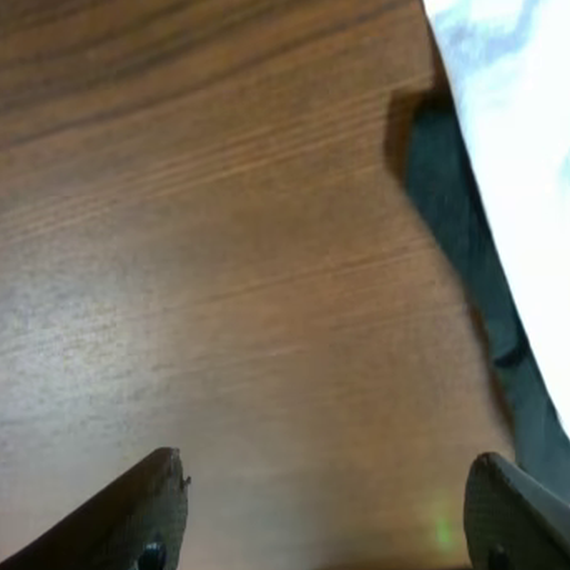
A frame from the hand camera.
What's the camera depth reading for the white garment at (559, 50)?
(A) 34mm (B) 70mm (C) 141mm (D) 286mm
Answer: (C)
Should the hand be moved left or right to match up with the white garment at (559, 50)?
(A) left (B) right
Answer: (B)
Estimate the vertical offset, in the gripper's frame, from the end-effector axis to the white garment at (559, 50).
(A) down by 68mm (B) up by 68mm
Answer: (B)
